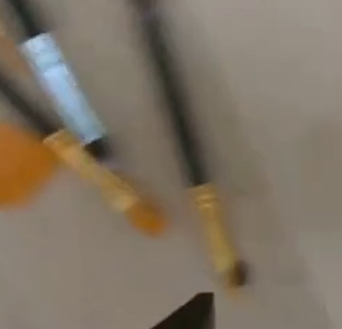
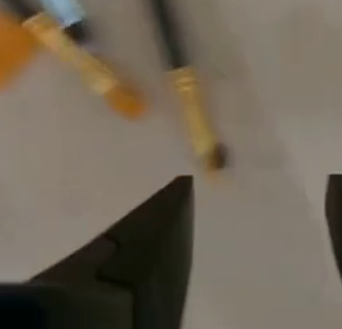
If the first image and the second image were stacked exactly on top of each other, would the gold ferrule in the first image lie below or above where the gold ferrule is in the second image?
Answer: below
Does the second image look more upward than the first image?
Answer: no
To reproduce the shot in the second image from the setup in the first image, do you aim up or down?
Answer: down
